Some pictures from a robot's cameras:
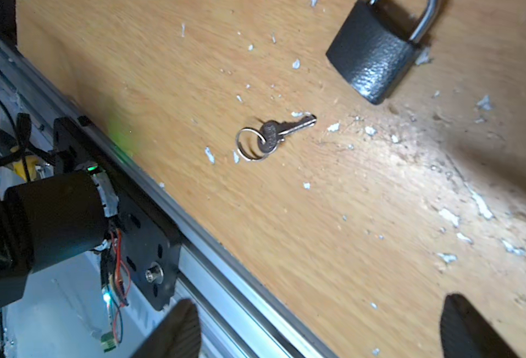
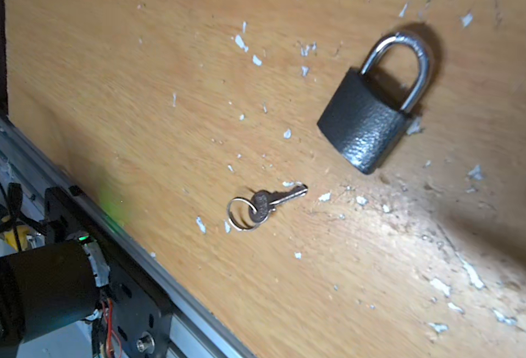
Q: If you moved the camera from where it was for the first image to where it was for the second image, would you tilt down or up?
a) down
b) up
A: b)
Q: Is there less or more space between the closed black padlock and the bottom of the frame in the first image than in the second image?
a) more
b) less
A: a)
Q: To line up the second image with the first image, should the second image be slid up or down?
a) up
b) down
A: a)
